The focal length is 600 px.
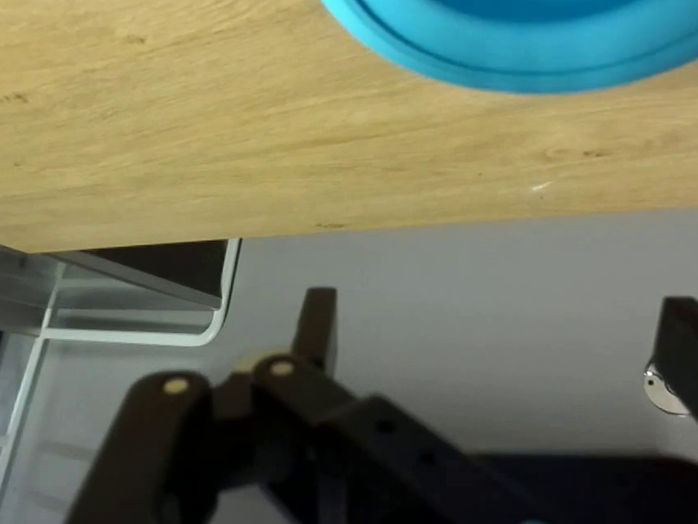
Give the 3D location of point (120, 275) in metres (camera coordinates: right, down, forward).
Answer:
(-0.343, 0.020, 0.917)

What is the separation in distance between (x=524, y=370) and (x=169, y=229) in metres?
0.442

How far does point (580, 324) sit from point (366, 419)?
66.6 centimetres

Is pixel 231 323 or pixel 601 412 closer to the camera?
pixel 601 412

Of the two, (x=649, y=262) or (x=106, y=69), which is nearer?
(x=106, y=69)

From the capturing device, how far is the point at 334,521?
101 mm

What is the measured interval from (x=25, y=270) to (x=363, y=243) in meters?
0.738

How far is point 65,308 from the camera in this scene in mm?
1348

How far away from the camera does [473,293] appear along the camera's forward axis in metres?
0.790

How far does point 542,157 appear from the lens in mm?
352

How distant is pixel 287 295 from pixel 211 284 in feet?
0.539

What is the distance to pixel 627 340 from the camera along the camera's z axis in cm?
66.6

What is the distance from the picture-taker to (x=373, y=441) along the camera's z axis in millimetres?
88

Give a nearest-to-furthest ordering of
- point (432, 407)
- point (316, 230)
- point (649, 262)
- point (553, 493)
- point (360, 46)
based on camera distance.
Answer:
point (553, 493), point (360, 46), point (316, 230), point (649, 262), point (432, 407)

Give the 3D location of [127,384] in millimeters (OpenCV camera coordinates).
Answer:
(-424, 234, 1174)

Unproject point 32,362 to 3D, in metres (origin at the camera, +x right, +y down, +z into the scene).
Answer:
(-0.702, 0.224, 1.368)

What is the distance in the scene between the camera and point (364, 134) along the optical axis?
35.4cm

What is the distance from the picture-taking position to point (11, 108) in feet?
1.260

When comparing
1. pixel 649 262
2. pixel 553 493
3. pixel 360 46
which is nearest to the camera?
pixel 553 493

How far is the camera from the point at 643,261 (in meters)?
0.675

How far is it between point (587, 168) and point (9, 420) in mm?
1432

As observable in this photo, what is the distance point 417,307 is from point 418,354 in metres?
0.066

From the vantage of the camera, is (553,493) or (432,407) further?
(432,407)
